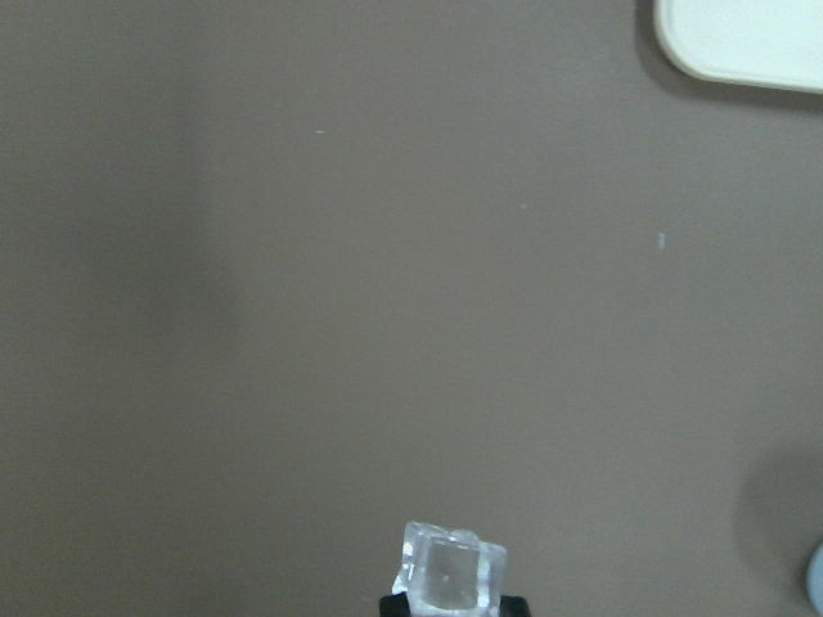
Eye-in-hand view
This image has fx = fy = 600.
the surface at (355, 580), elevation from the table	0.000 m
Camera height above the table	0.301 m
